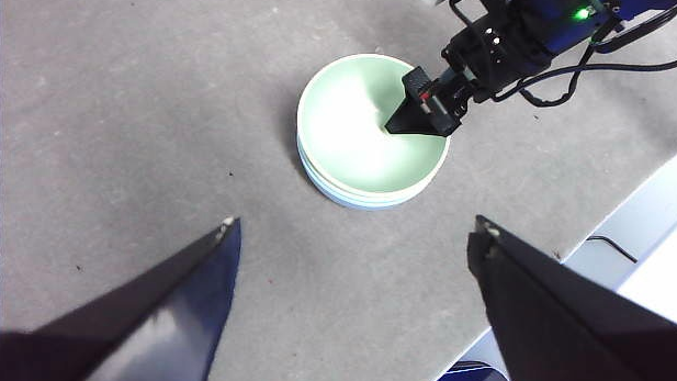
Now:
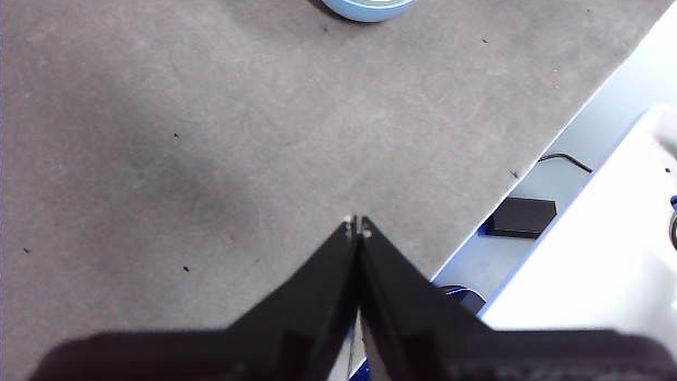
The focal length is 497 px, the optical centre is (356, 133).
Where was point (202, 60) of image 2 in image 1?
[263, 107]
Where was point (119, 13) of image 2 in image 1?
[194, 55]
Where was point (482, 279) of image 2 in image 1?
hidden
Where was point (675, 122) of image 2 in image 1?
out of view
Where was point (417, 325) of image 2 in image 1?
on the gripper
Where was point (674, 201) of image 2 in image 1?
out of view
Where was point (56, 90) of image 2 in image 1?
[128, 119]
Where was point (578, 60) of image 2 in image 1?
[630, 147]
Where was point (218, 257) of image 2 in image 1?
[255, 299]
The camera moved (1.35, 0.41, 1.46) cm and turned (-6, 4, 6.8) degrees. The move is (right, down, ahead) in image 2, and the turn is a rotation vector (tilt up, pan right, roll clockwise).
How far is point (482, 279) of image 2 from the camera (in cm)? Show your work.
Match in image 1: hidden, so can't triangulate
Depth ≈ 130.4 cm
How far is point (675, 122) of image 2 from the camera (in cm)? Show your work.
Match in image 1: out of view, so can't triangulate
Depth ≈ 55.7 cm
